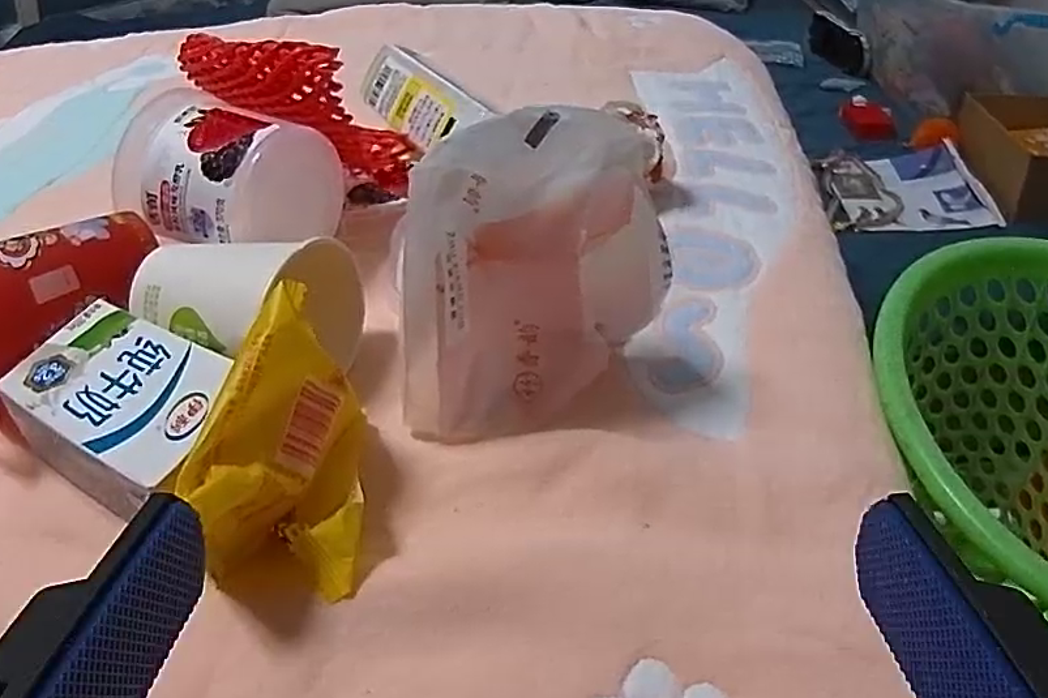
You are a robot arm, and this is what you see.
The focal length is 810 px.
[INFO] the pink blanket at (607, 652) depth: 23.1 centimeters.
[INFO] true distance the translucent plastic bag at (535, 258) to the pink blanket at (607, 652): 13.5 centimeters.
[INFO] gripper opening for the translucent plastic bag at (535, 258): 10.0 centimeters.
